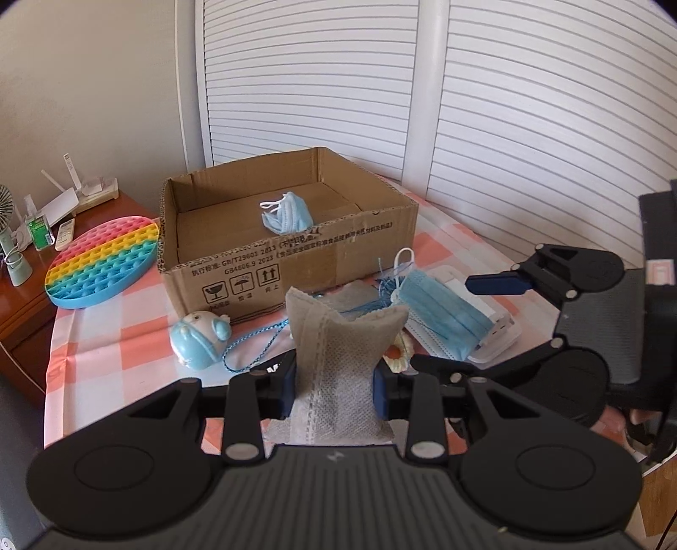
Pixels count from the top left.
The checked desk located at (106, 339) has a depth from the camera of 0.260 metres.
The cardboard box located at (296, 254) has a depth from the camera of 0.273 metres.
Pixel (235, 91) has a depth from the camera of 0.727 metres.
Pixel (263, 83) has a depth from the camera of 0.656 metres.
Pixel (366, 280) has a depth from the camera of 0.337 metres.
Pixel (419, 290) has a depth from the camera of 0.256 metres.
